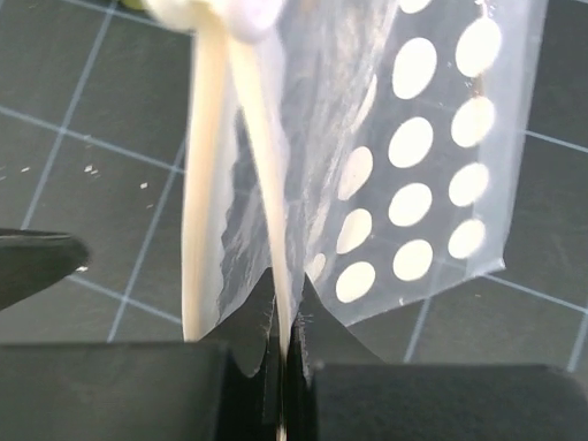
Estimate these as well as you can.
point 17,329 camera depth (inches) ... 14.0
d(point 529,230, point 17,329) (inches) ... 15.6
point 478,286 camera range (inches) ... 12.4
point 136,71 farther than point 529,230 by (inches) ... 2.0
